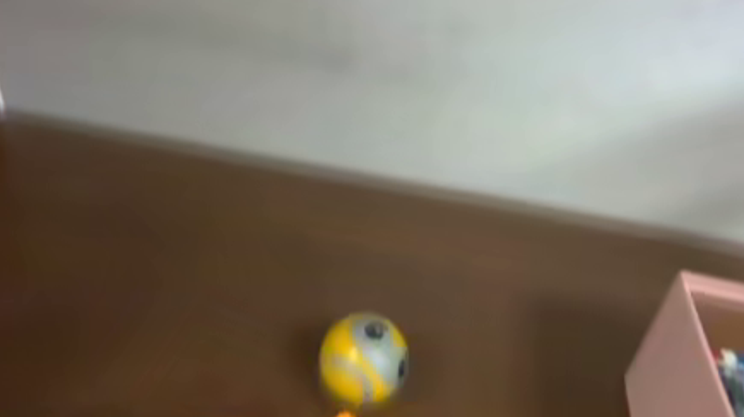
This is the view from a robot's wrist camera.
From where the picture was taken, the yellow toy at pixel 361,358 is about 34cm away.
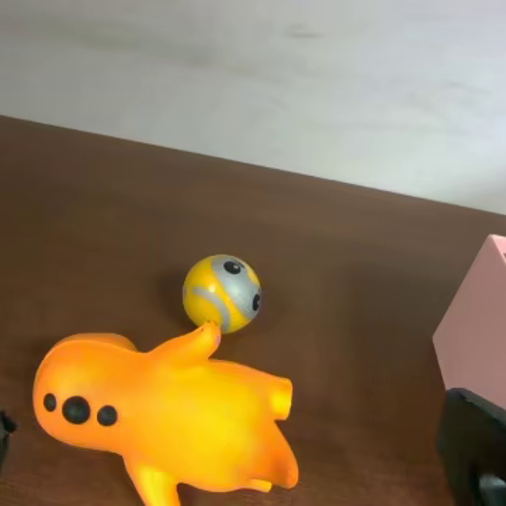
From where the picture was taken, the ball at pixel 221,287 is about 31cm away.
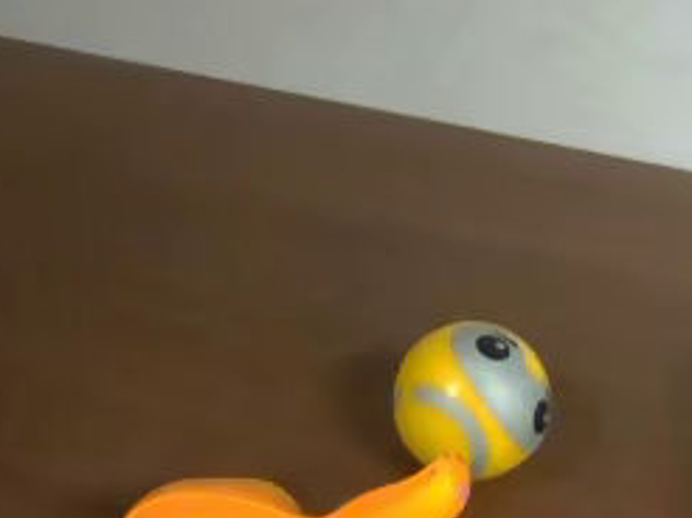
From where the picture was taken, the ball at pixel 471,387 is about 31cm away.
